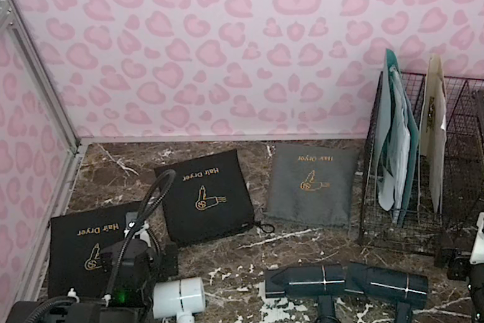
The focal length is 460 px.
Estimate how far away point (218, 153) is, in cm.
120.5
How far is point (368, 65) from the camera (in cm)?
110.2
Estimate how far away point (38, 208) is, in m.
1.127
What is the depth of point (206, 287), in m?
0.961
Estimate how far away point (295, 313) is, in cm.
93.1
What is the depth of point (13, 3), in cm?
95.6
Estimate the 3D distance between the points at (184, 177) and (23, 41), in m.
0.457
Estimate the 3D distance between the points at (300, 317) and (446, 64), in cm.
68.5
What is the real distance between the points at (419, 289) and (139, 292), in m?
0.522
